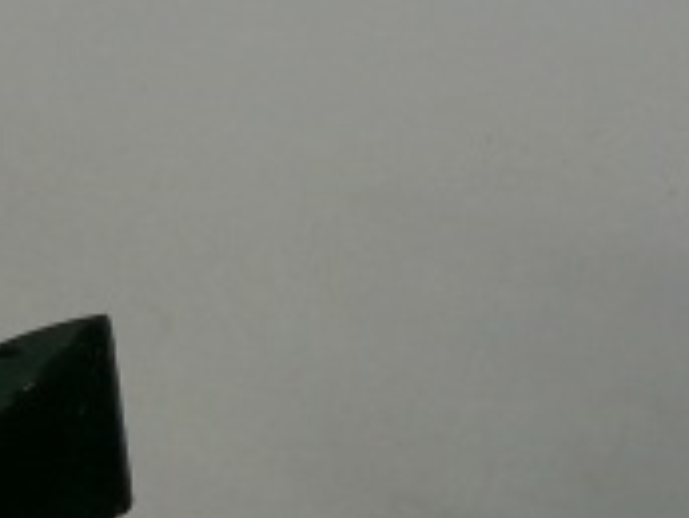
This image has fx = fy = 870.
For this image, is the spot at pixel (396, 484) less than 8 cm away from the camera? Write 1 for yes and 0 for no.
0

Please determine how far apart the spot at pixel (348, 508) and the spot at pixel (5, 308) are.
Straight-line distance, the spot at pixel (348, 508) to the spot at pixel (5, 308): 9.6 cm.

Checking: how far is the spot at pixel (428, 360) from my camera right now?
Measured from the camera, the spot at pixel (428, 360) is 16.7 cm away.

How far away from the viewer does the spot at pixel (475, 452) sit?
The picture puts the spot at pixel (475, 452) at a depth of 15.2 cm.

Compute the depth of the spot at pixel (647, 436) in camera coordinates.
The distance from the camera to the spot at pixel (647, 436) comes out to 14.6 cm.

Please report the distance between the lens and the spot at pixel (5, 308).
From the lens, the spot at pixel (5, 308) is about 20.0 cm away.

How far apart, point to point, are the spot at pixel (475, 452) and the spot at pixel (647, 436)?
The spot at pixel (475, 452) and the spot at pixel (647, 436) are 3.0 cm apart.

